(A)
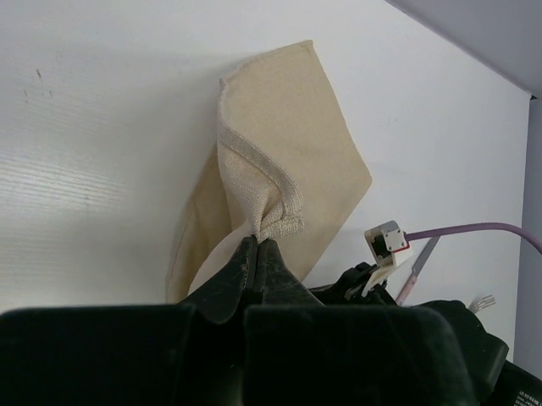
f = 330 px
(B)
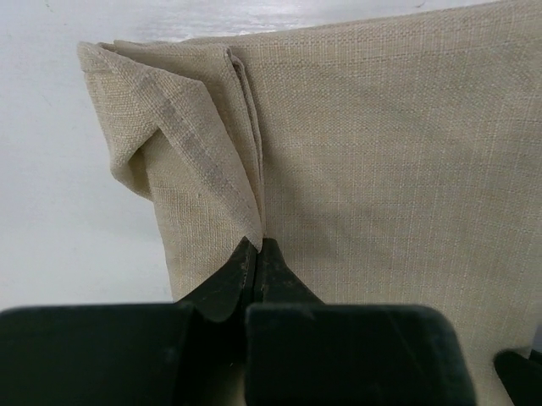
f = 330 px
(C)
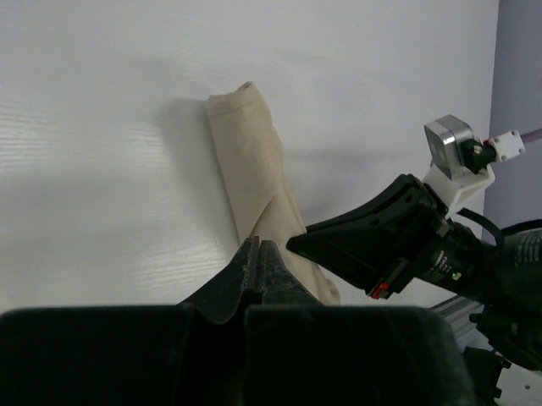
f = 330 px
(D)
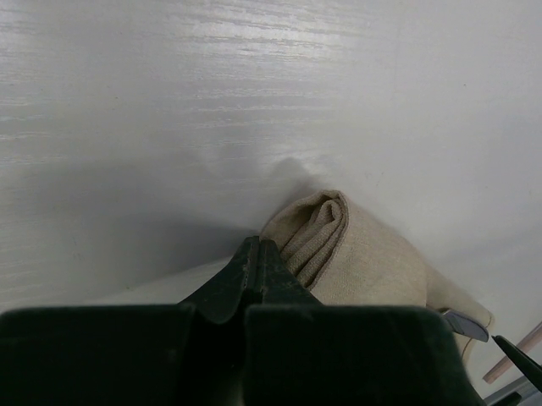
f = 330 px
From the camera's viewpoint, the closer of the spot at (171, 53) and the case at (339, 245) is the spot at (171, 53).
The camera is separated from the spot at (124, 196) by 115 mm.
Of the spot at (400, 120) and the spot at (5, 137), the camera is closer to the spot at (5, 137).
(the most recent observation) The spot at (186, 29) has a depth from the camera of 100 mm.
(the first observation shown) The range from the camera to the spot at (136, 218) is 361 mm.
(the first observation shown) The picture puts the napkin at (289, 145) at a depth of 444 mm.
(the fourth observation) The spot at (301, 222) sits 150 mm from the camera.
